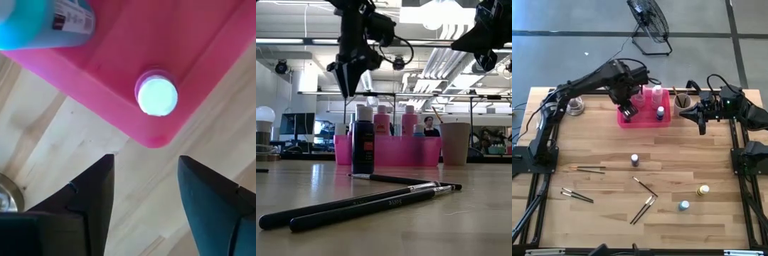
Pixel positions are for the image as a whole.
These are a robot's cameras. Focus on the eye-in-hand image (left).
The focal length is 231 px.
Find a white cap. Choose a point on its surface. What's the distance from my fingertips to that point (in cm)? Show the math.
Where the fingertips would meet: pixel (147, 170), depth ≈ 11.0 cm
White cap: pixel (156, 96), depth ≈ 15.6 cm
Forward = object depth − fingertip depth = 15.6 − 11.0 = 4.6 cm
Right of the fingertips ≈ 1.1 cm
Down from the fingertips ≈ -4.2 cm
Distance = √(forward² + right² + down²) = √(4.6² + 1.1² + (-4.2)²) = 6.3 cm
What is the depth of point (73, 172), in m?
0.301
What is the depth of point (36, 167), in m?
0.304
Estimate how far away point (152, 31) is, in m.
0.235
